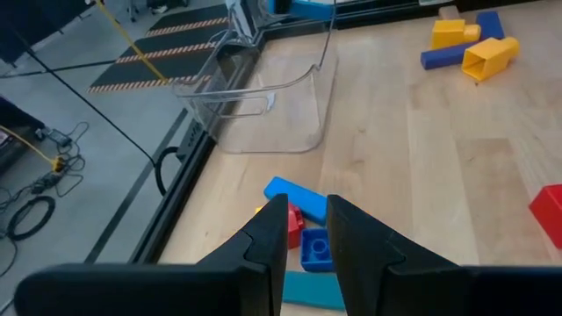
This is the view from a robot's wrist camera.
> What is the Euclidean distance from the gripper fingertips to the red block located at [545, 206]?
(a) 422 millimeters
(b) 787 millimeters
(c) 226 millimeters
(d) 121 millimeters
c
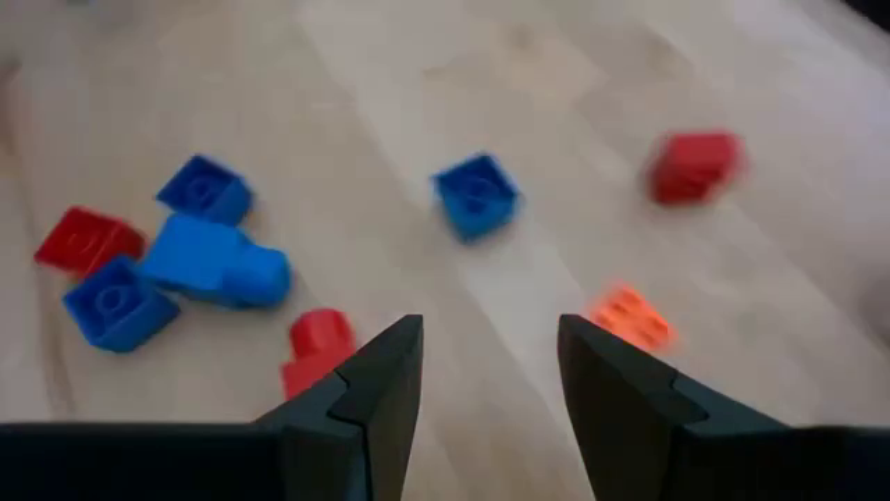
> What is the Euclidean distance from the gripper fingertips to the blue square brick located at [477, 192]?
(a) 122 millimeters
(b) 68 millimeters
a
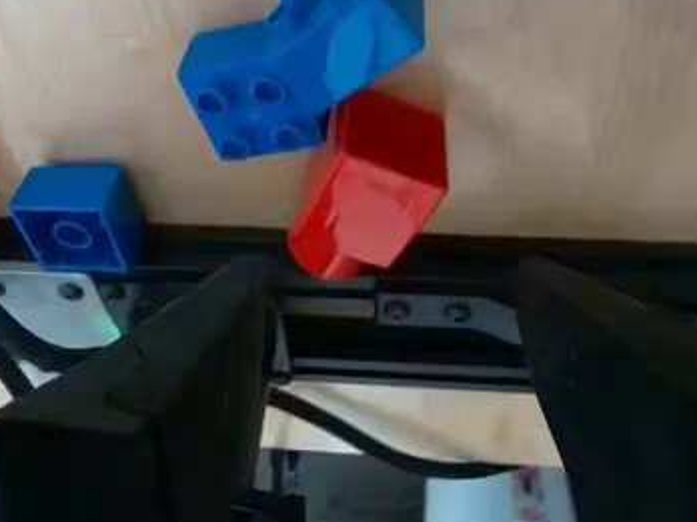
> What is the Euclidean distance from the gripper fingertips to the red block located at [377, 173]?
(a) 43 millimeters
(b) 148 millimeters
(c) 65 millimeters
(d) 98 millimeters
c
